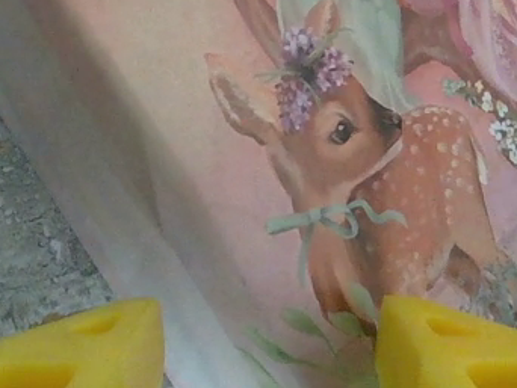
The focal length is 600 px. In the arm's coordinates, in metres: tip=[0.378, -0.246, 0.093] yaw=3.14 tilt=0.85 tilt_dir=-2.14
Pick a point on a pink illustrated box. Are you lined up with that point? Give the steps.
Pink illustrated box: at (336, 27)
Where the gripper would land if it went straight down: (269, 331)
Offset right in the picture ~ 0.007 m
Offset up in the picture ~ 0.049 m
Picture right, in the arm's axes = (cos(yaw), sin(yaw)) = (cos(3.14), sin(3.14)) = (-1.000, 0.002)
Picture up, in the arm's axes = (-sin(yaw), cos(yaw)) = (-0.002, -1.000)
Move = offset right * picture right + offset up * picture up = 0.007 * (-1.000, 0.002) + 0.049 * (-0.002, -1.000) = (-0.007, -0.049) m
Goal = tip + move = (0.378, -0.246) + (-0.007, -0.049) = (0.371, -0.295) m
Distance to move = sqrt((-0.007)**2 + (-0.049)**2) = 0.049 m
Lined up (within 0.02 m)? 0.049 >= 0.02, so no
